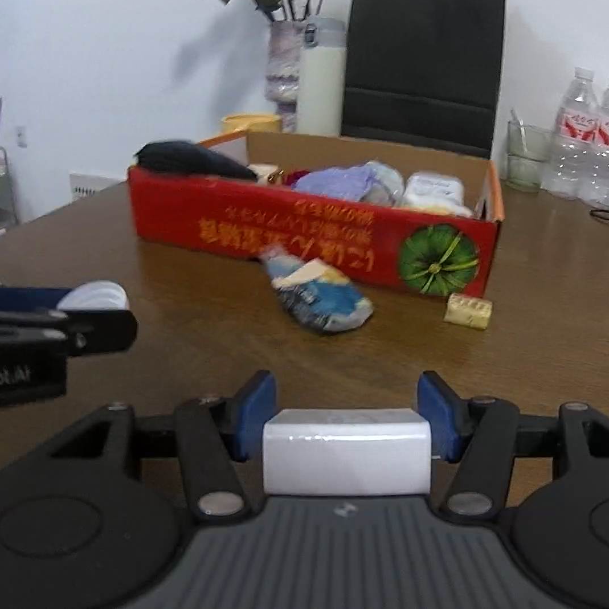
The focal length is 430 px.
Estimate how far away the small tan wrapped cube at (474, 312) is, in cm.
29.9
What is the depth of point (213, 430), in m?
0.080
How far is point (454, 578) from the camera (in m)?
0.042
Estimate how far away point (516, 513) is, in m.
0.053
